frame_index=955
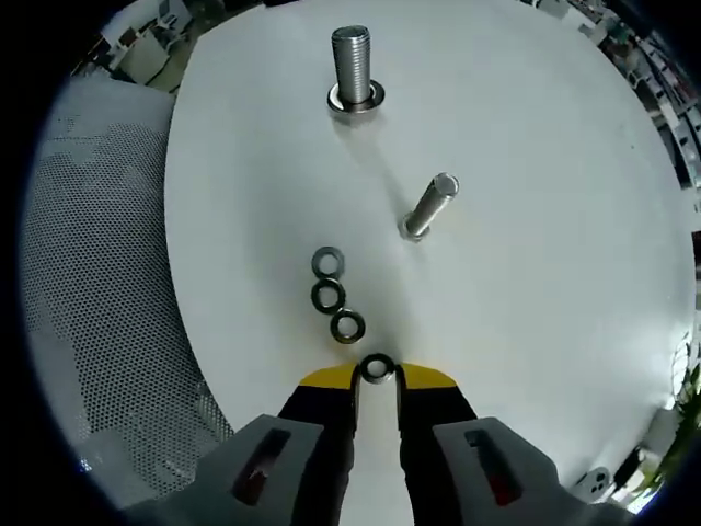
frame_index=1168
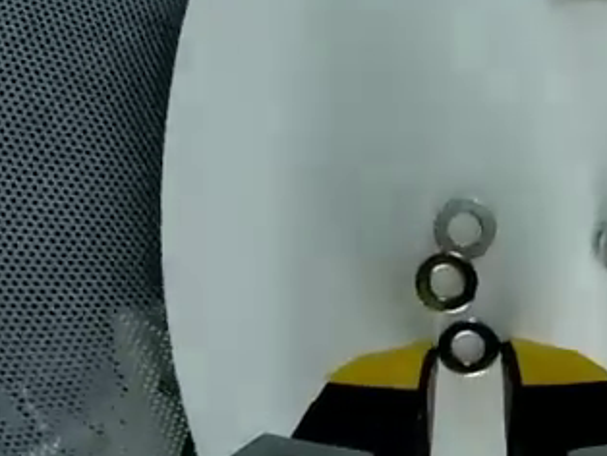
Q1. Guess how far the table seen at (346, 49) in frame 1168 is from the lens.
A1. 13.4 centimeters

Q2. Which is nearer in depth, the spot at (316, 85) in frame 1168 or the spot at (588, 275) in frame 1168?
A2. the spot at (588, 275) in frame 1168

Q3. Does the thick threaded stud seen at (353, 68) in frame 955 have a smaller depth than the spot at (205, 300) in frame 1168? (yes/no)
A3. yes

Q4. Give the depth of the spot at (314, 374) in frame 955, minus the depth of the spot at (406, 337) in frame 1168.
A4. -3.6 centimeters

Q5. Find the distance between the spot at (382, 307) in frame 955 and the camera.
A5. 12.4 centimeters

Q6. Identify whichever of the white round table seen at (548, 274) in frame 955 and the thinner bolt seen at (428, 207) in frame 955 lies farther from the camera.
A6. the white round table

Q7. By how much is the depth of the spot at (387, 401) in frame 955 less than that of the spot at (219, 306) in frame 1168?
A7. 3.4 centimeters

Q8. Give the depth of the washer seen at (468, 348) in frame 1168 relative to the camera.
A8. 11.6 centimeters

